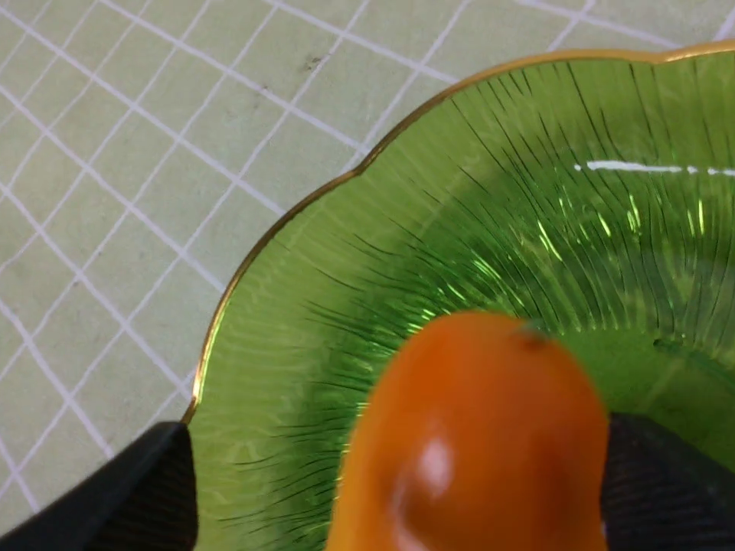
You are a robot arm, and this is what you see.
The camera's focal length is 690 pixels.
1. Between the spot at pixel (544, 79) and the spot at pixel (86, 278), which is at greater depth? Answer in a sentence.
My answer is the spot at pixel (86, 278).
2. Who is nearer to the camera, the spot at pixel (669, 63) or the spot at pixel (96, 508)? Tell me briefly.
Looks like the spot at pixel (96, 508).
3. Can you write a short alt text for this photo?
A blurry orange, rounded object between dark gripper fingers above a green glass dish with a gold rim.
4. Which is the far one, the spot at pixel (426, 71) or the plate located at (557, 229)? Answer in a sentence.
I think the spot at pixel (426, 71).
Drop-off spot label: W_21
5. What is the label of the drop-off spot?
W_21
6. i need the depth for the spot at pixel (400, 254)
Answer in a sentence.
I'd say 23.9 centimeters.
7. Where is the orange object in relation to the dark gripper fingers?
The orange object is between the two dark gripper fingers.
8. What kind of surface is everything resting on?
A pale surface with a crisscross line pattern
